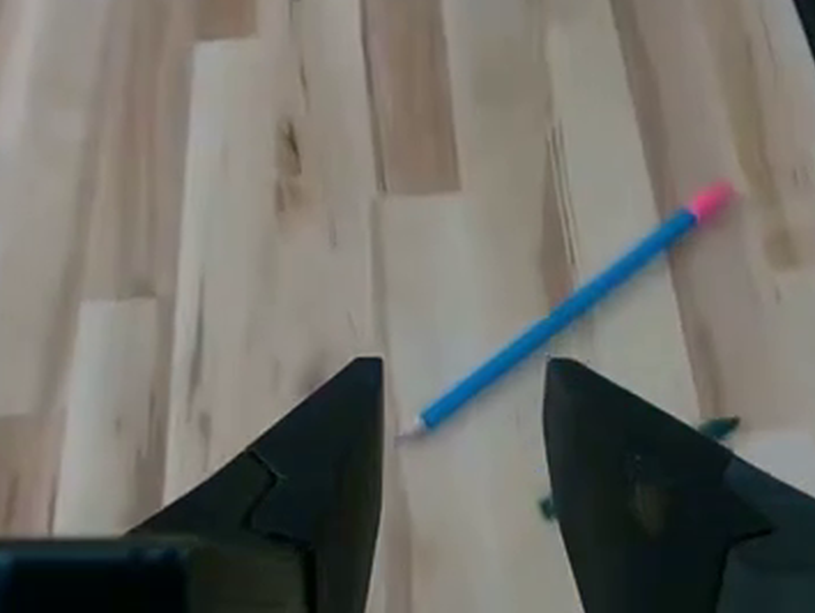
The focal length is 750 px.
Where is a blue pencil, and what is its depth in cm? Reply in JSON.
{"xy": [712, 199], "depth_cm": 33.6}
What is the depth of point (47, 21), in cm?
41.0
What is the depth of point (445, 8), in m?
0.398
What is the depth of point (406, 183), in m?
0.356
